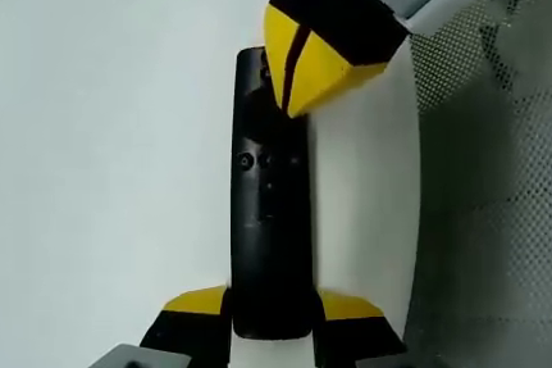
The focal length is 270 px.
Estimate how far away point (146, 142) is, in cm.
14.6
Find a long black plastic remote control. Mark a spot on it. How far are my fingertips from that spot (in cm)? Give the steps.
Where the fingertips would meet: pixel (269, 257), depth ~ 12.4 cm
Long black plastic remote control: pixel (274, 299), depth ~ 11.5 cm
Ahead = object depth - fingertip depth = 11.5 - 12.4 = -0.9 cm
Right of the fingertips ~ 0.3 cm
Down from the fingertips ~ 1.8 cm
Total distance = sqrt(ahead**2 + right**2 + down**2) = sqrt((-0.9)**2 + 0.3**2 + 1.8**2) = 2.0 cm
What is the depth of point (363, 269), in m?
0.13
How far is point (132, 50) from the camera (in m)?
0.16
